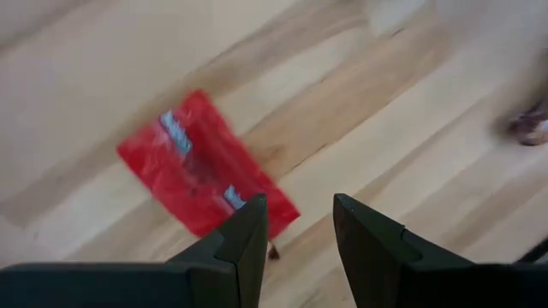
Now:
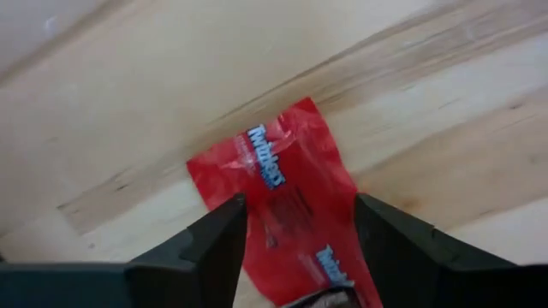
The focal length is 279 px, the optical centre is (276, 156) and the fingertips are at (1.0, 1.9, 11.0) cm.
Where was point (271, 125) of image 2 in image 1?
[176, 109]
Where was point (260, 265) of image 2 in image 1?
[188, 210]
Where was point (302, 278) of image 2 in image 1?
[216, 213]
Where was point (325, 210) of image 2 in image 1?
[224, 162]
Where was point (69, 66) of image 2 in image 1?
out of view
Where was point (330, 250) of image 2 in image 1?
[232, 187]
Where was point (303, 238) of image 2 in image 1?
[213, 184]
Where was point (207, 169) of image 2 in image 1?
[135, 149]
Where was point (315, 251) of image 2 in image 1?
[223, 192]
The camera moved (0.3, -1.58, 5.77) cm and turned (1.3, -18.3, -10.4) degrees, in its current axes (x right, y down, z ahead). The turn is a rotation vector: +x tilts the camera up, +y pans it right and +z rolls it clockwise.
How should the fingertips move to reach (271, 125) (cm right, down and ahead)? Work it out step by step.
Match in image 1: (176, 109)
Lens distortion: small, but the shift is too small to rely on once the turn is undone
Depth: about 10.5 cm
Right of the camera = (x - centre x) * depth / focal length = (271 - 276) * 10.5 / 279 = -0.2 cm
Down from the camera = (y - centre y) * depth / focal length = (125 - 156) * 10.5 / 279 = -1.2 cm
From the fingertips = (right, down, depth) - fingertips = (-0.2, -1.2, 10.5) - (1.0, 1.9, 11.0) = (-1.2, -3.1, -0.5) cm
Would closing now pinch that exact spot? no
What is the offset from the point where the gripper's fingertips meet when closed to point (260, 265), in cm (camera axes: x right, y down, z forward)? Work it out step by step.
Match in image 1: (188, 210)
Lens distortion: small
Corrected for the turn = (188, 210) rotated by (-1.3, 18.3, 10.4) degrees = (271, 206)
Shift in y = 206 - 265 = -59 px
Pixels from centre = 206 - 156 = 50 px
Depth = (focal length * move down - pixels from centre * move ahead) / shift = (279 * (-1.58) - 50 * 5.77) / (-59) = (-440.82 - 288.5) / (-59) = -729.32 / (-59) = 12.4 cm
Right of the camera = (x - centre x) * depth / focal length = (260 - 276) * 12.4 / 279 = -0.7 cm
Down from the camera = (y - centre y) * depth / focal length = (265 - 156) * 12.4 / 279 = 4.8 cm
From the fingertips = (right, down, depth) - fingertips = (-0.7, 4.8, 12.4) - (1.0, 1.9, 11.0) = (-1.7, 2.9, 1.4) cm
Would closing now pinch that exact spot? no
